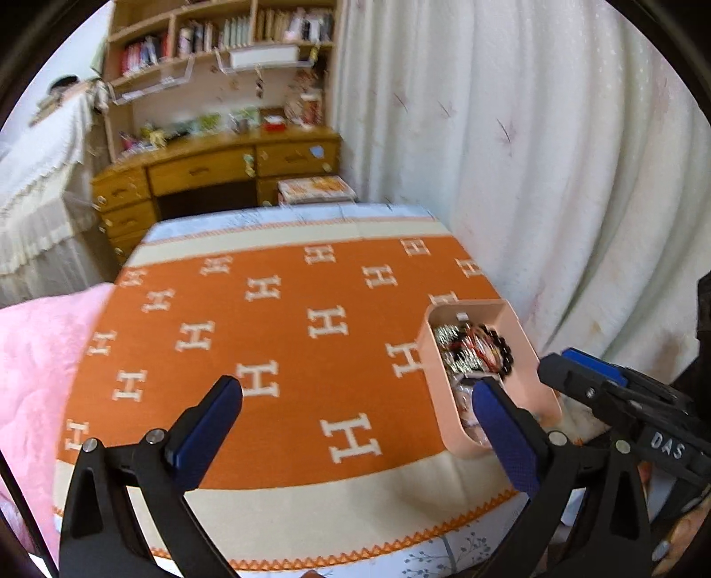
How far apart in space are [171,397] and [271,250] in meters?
0.289

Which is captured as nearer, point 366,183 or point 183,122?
point 366,183

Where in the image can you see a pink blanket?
(41,378)

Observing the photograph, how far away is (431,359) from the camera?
275 millimetres

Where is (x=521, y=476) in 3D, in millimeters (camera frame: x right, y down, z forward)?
(53, 55, 61)

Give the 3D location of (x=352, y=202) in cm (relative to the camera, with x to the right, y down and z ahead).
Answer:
(-0.6, -34.4, 90.7)

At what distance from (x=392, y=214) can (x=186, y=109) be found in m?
1.420

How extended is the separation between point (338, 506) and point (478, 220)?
475 millimetres

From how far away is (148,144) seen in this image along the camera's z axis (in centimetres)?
95.6

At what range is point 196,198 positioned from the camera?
1.022 m

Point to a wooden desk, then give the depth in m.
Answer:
(212, 172), 0.925 m

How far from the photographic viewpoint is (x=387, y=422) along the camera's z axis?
9.90 inches

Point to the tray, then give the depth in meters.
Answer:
(521,366), 0.286 meters

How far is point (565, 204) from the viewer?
25.9cm

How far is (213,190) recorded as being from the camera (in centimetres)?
102.2

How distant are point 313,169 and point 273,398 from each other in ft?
3.353

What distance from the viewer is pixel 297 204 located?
85.4 centimetres

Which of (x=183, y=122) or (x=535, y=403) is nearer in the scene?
(x=535, y=403)

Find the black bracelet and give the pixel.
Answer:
(505, 349)

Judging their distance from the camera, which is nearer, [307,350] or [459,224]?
[307,350]

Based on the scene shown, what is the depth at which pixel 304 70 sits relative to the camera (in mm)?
1037
